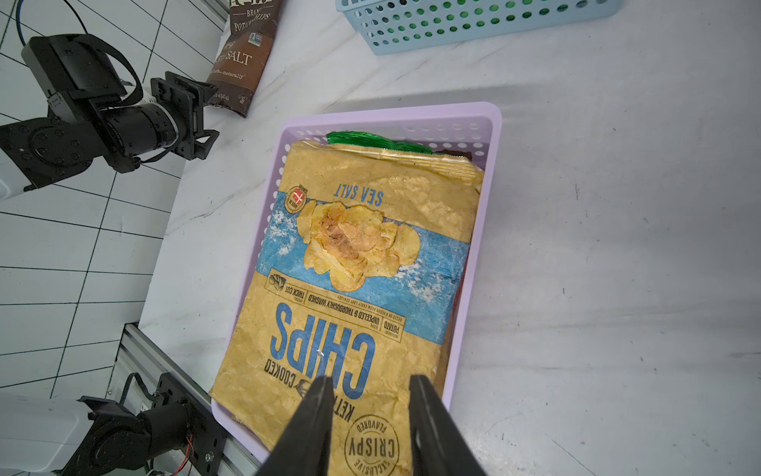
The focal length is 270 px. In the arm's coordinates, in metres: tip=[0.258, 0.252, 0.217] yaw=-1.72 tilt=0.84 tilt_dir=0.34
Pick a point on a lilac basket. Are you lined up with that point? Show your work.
Lilac basket: pixel (492, 157)
Where the gripper would land if it went straight down: (447, 349)
Gap right in the image: about 0.045 m
Gap up in the image: about 0.135 m
Image right, in the arm's axes = (cos(yaw), sin(yaw)) = (cos(-1.72), sin(-1.72)) = (-0.149, -0.989)
Image up, in the arm's axes = (-sin(yaw), cos(yaw)) = (0.989, -0.149)
Move = gap right * image right + gap up * image up = 0.045 * (-0.149, -0.989) + 0.135 * (0.989, -0.149) = (0.127, -0.065) m
Goal = tip + move = (0.258, 0.252) + (0.127, -0.065) = (0.385, 0.187) m
Distance to move = sqrt(0.127^2 + (-0.065)^2) = 0.143 m
Lined up (within 0.02 m)? 0.143 >= 0.02, so no
